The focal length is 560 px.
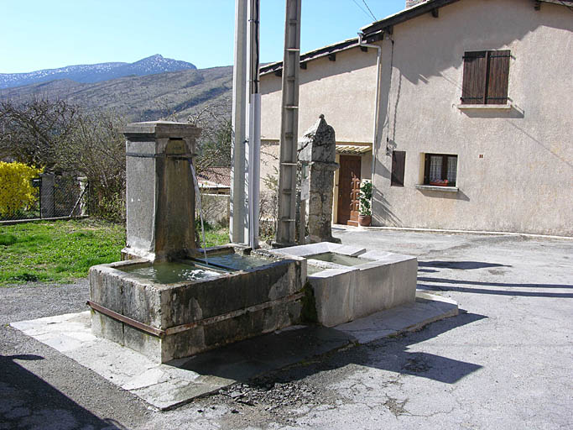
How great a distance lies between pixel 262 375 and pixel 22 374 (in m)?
1.89

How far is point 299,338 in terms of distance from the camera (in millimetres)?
5492

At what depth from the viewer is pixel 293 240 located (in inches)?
346

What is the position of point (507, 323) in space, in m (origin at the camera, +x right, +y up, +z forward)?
(2.59, -1.27, 6.61)

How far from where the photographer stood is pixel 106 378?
14.5ft

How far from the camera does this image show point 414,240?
14.2 metres

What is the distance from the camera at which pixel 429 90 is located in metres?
16.4

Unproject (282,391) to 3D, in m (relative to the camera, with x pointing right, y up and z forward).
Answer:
(-0.03, -1.37, 4.38)

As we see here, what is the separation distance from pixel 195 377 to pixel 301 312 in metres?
1.70

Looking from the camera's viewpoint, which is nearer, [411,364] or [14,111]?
[411,364]

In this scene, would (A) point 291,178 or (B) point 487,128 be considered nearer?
(A) point 291,178

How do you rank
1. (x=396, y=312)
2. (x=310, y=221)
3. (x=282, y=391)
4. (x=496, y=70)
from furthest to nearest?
1. (x=496, y=70)
2. (x=310, y=221)
3. (x=396, y=312)
4. (x=282, y=391)

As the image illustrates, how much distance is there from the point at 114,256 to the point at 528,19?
12291 mm

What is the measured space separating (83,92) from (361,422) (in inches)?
2885

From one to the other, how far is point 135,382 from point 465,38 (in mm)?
14365

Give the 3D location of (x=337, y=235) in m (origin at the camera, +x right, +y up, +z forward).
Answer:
(1.37, -0.55, 15.05)

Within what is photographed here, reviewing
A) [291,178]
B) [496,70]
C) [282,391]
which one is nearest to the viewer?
[282,391]

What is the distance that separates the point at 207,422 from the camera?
3.86 metres

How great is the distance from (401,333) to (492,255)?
21.9 ft

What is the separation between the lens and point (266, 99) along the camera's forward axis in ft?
66.1

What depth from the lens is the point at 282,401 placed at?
4215mm

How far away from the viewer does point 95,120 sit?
53.9ft

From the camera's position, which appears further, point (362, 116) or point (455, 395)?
point (362, 116)
